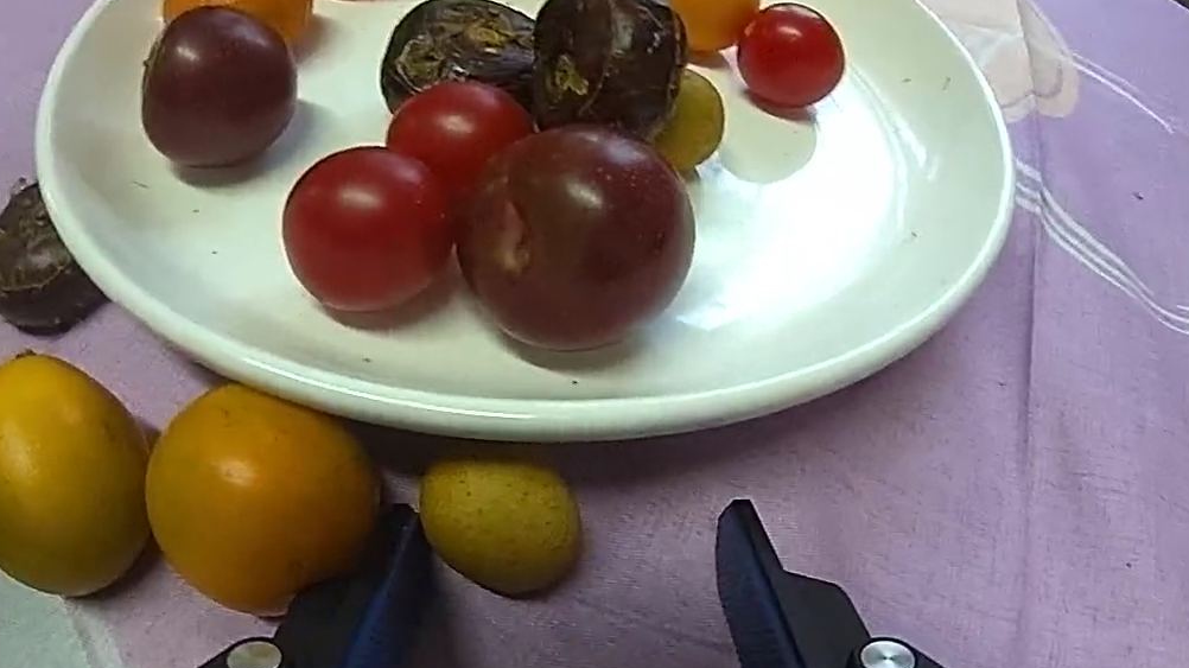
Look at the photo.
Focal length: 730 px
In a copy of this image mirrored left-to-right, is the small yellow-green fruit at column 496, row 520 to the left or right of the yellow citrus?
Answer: left
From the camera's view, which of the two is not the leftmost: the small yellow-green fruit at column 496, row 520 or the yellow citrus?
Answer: the small yellow-green fruit
